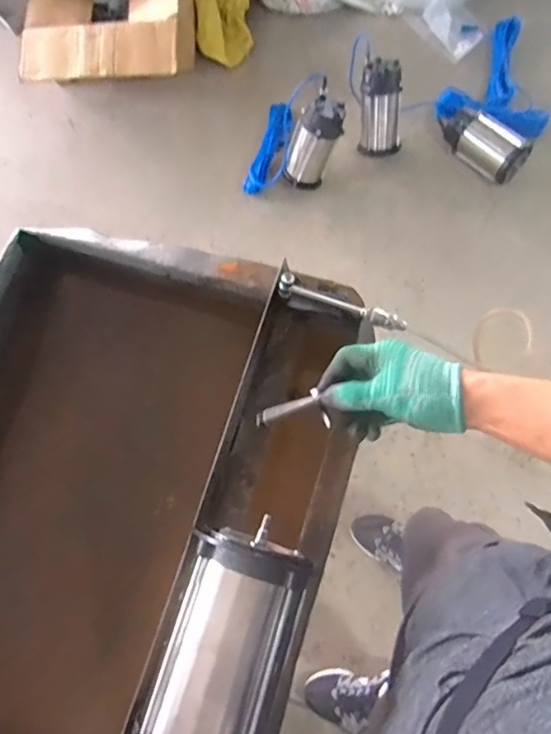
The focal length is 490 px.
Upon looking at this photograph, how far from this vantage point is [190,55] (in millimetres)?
1743

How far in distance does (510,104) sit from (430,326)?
74.1 centimetres

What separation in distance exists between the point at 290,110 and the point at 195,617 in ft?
4.942

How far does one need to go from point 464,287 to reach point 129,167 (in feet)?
3.870

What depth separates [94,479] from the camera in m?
0.797

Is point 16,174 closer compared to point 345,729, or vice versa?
point 345,729

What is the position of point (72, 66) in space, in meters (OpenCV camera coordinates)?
(-0.632, -0.935, 1.532)

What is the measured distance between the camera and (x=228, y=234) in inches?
63.11

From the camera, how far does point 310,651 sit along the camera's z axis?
122.1 centimetres

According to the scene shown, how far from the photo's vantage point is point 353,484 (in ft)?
4.340

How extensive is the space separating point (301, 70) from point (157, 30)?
49.4 centimetres

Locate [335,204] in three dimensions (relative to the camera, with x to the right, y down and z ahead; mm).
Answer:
(190, -517, 1563)

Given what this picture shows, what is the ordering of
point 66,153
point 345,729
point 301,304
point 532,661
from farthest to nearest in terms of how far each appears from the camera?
point 66,153
point 345,729
point 301,304
point 532,661

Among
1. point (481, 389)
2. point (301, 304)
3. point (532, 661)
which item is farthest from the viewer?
point (301, 304)

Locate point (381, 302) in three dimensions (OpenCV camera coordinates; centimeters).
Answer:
(33.5, -20.5, 155.6)

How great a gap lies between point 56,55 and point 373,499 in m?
1.625

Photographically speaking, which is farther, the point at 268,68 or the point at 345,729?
the point at 268,68

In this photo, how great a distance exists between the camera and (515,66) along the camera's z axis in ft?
5.629

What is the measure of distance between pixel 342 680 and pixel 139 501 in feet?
2.497

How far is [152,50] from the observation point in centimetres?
153.7

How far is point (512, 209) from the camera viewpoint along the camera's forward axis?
4.953 feet

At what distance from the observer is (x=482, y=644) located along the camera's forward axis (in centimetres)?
40.2

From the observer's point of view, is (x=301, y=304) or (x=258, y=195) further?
(x=258, y=195)
